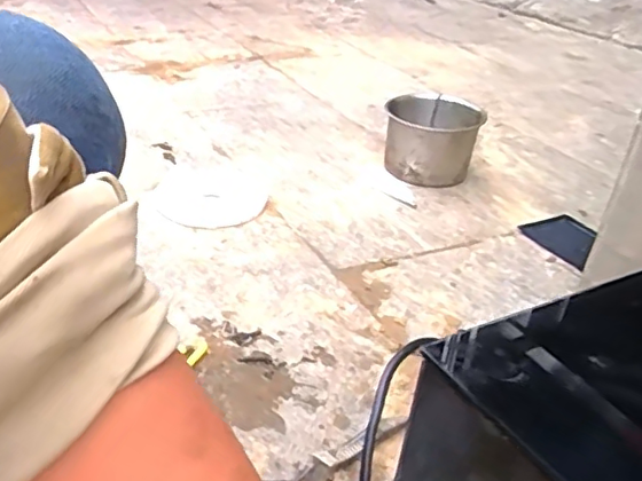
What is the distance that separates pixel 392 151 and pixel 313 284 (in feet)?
1.194

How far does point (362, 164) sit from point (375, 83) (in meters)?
0.478

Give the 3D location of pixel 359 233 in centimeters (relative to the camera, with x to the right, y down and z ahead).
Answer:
(5.3, -1.1, 96.1)

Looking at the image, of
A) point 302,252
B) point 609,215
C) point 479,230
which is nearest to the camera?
point 609,215

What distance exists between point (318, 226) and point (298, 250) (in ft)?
0.266

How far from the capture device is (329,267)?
874 mm

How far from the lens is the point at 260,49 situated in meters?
1.735

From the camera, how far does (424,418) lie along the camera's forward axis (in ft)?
1.007

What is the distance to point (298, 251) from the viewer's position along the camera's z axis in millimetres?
894

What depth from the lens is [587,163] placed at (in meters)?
1.306

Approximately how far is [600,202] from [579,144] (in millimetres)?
242

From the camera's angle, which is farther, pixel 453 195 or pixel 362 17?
pixel 362 17

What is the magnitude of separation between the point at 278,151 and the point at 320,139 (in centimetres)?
10.5

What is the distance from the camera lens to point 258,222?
947 millimetres

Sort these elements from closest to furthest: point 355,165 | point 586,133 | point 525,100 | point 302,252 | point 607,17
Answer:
point 302,252 < point 355,165 < point 586,133 < point 525,100 < point 607,17

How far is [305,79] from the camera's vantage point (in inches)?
62.60

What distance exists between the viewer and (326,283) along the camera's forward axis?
84.1cm

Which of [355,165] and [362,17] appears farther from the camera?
[362,17]

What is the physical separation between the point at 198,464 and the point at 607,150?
4.353 feet

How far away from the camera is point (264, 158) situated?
1155mm

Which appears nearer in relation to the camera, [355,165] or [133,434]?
[133,434]

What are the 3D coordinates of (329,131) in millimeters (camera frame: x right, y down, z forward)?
(14, -209, 1274)

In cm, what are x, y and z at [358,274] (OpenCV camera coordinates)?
(4.6, 4.4, 86.7)
